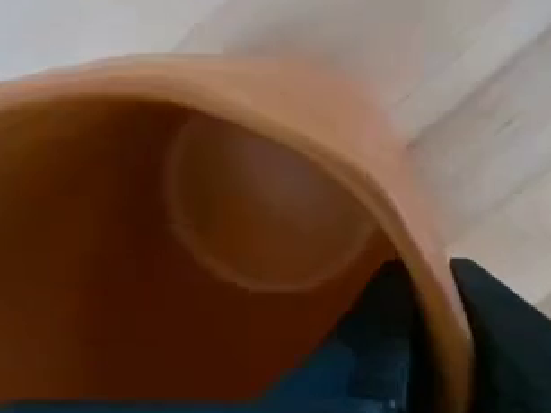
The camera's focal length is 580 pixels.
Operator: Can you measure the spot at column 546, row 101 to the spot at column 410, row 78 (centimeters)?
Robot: 3.8 cm
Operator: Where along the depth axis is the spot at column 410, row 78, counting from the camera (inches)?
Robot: 6.1 in
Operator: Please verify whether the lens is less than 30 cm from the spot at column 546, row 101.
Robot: yep
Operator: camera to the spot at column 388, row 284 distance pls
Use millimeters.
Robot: 91 mm
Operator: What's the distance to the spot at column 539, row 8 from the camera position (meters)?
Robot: 0.142 m
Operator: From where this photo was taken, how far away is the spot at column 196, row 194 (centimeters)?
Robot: 16.4 cm
